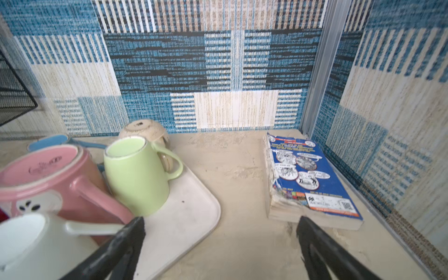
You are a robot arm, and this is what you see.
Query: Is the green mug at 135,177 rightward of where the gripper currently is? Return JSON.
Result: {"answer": false}
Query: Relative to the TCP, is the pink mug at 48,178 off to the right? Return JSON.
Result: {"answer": false}
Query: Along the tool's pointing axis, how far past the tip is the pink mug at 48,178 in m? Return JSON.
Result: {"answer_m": 0.068}
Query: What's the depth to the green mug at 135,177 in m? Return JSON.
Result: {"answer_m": 0.228}
